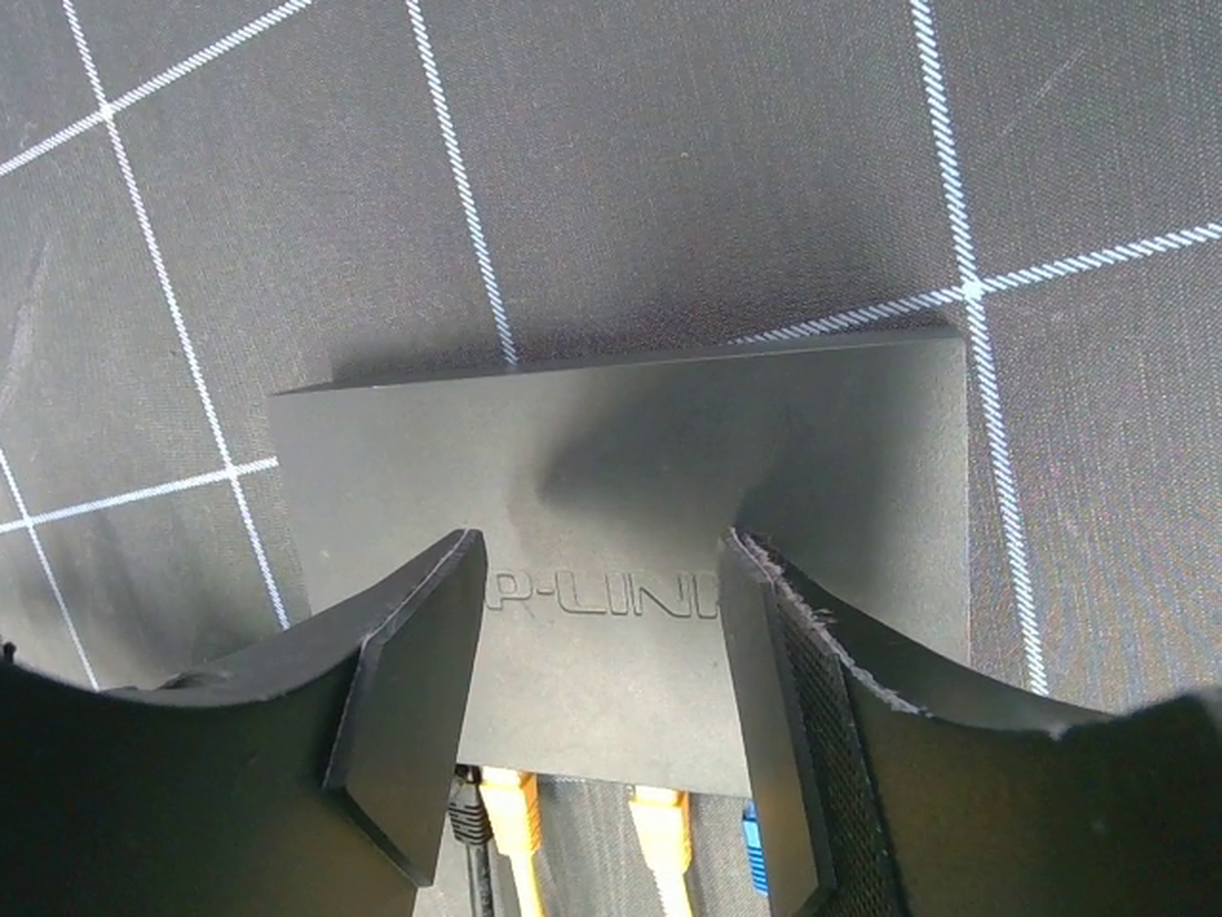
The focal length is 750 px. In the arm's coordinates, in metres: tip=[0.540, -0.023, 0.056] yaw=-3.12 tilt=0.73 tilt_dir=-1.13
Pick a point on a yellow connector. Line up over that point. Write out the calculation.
Yellow connector: pixel (659, 810)
Where the gripper would land: (619, 531)
Offset right in the picture ≈ 0.006 m
Offset up in the picture ≈ -0.079 m
Picture right, in the arm's axes = (cos(yaw), sin(yaw)) = (cos(-3.12), sin(-3.12)) = (-1.000, -0.022)
Picture up, in the arm's axes = (-sin(yaw), cos(yaw)) = (0.022, -1.000)
Move = offset right · picture right + offset up · picture up = 0.006 · (-1.000, -0.022) + (-0.079) · (0.022, -1.000) = (-0.008, 0.079) m
Target = tip + move = (0.540, -0.023) + (-0.008, 0.079) = (0.532, 0.056) m
Distance to move = √((-0.008)² + 0.079²) = 0.079 m
Lined up already (within 0.02 m)? 0.079 ≥ 0.02, so no
